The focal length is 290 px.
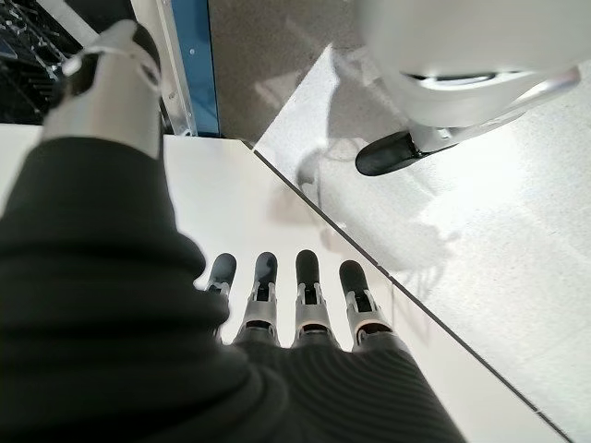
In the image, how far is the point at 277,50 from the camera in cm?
62.7

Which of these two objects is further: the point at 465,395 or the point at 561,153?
the point at 561,153

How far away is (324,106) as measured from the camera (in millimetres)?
611

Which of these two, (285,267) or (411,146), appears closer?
(285,267)

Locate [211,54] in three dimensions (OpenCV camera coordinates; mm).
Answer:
(-85, -196, 379)

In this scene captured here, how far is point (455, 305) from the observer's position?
0.59 m

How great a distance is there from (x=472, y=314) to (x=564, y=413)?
236mm

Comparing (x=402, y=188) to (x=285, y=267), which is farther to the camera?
(x=402, y=188)

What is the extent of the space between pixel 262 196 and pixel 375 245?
12.24 inches

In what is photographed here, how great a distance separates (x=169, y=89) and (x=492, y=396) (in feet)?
2.02

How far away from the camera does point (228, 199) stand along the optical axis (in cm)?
36.7

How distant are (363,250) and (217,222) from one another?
421 millimetres

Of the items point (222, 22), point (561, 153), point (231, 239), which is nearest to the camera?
point (231, 239)

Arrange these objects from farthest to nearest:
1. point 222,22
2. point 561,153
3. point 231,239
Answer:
point 222,22
point 561,153
point 231,239

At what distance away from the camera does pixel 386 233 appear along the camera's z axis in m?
0.61

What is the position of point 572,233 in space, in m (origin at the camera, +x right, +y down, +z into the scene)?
(0.510, 0.048, 0.509)

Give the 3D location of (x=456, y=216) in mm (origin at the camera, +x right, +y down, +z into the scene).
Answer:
(347, 20, 565)

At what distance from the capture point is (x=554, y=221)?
0.52 metres

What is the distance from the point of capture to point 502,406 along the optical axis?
1.366 ft

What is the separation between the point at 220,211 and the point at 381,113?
16.21 inches

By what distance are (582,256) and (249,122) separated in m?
0.67

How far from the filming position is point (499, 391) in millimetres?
447

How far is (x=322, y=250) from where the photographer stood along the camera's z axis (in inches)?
16.96
